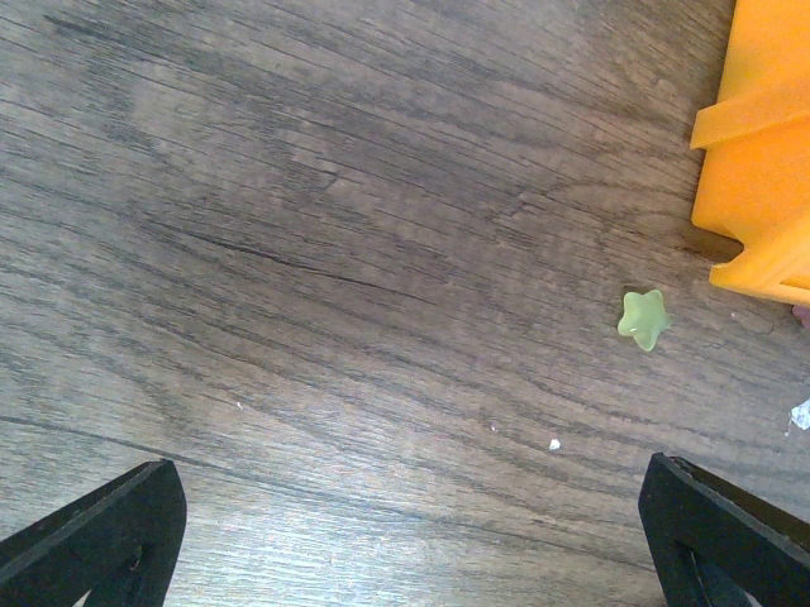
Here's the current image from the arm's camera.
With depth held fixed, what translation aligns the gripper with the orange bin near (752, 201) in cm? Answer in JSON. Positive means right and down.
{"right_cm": 10.9, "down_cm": -3.6}
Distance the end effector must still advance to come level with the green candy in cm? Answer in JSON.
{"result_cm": 8.4}
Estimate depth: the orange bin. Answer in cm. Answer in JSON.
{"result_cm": 15.6}
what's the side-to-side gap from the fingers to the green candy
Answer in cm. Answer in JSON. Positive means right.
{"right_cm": 8.2}
